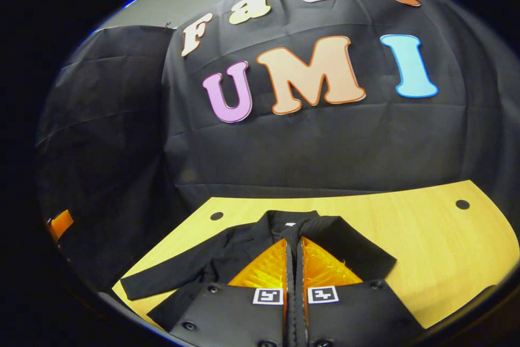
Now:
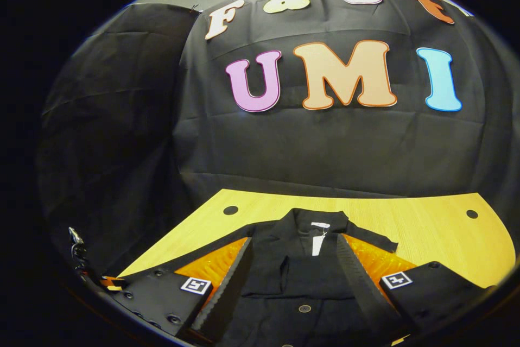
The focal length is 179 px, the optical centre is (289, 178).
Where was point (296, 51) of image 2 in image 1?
[259, 59]
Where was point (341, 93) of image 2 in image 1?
[308, 94]
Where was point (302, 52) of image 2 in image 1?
[265, 59]
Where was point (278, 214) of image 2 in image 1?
[256, 216]
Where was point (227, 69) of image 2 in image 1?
[204, 84]
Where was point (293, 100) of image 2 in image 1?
[265, 107]
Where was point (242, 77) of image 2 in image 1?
[217, 90]
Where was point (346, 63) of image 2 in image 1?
[308, 63]
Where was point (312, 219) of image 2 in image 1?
[286, 219]
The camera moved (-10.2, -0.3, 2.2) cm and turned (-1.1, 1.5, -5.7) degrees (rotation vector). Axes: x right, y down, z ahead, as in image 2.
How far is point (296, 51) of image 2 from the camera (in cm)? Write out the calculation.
Match in image 1: (259, 59)
Lens distortion: too large to triangulate
Estimated depth: about 55.6 cm
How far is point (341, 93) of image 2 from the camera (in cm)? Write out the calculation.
Match in image 1: (308, 94)
Lens distortion: too large to triangulate
Estimated depth: about 58.8 cm
